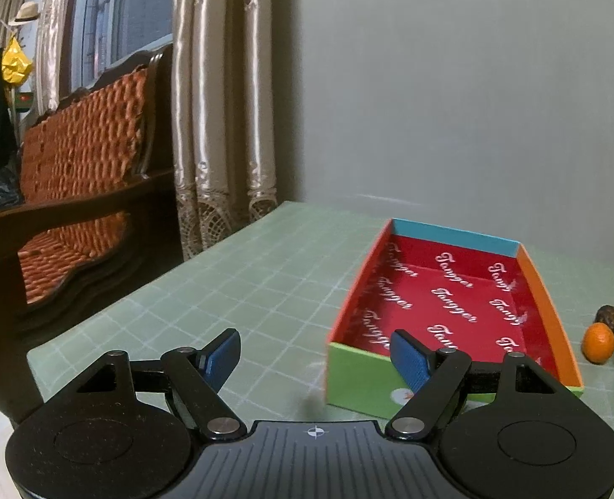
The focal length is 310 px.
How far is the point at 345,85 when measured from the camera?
0.547 m

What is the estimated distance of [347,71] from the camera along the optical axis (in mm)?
533

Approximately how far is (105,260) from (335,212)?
509 mm

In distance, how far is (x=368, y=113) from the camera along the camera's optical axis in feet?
1.800

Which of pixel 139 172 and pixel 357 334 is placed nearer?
pixel 357 334

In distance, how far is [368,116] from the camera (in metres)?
0.550

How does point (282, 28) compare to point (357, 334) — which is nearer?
point (357, 334)

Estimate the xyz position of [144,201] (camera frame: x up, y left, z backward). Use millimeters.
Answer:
(110, 368, -636)

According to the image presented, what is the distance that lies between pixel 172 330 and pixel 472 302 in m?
0.303

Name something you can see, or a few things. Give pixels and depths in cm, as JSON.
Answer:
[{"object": "open red-lined box", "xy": [446, 301], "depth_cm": 30.2}]

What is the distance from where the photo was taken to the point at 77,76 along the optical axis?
47.61 inches

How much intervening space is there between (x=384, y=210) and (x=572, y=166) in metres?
0.384

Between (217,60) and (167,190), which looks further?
(167,190)

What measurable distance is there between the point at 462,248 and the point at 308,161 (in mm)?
401

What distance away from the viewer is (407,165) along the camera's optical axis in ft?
1.804

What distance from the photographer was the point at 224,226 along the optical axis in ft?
2.001

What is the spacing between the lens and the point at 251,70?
0.532 m

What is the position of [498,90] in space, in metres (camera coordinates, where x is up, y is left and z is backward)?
(0.277, -0.326, -0.416)
